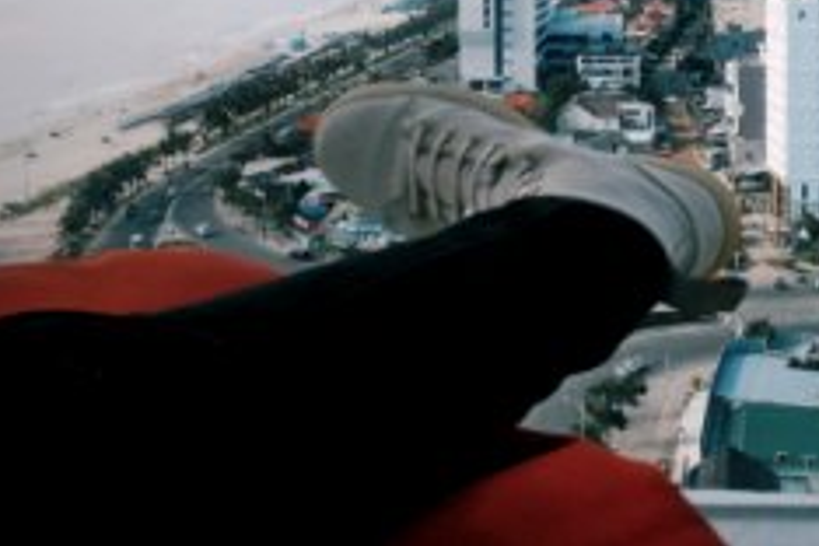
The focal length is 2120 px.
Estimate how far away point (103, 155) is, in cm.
197.5
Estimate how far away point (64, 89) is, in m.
1.929
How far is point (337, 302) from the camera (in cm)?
90.9
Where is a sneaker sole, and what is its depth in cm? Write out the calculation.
Location: (530, 124)
Opposite edges: (355, 89), (740, 218)
Apparent span = √((740 - 355)² + (218 - 89)²) = 406 px
Real span ≈ 24.5 cm
Distance from the camera = focal length · real span / apparent span = 2120 · 24.5 / 406 = 127.9 cm
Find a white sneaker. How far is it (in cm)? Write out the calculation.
Location: (505, 166)
Opposite edges: (320, 124), (740, 232)
Apparent span = √((740 - 320)² + (232 - 124)²) = 434 px
Real span ≈ 27.1 cm
Distance from the camera = focal length · real span / apparent span = 2120 · 27.1 / 434 = 132.4 cm
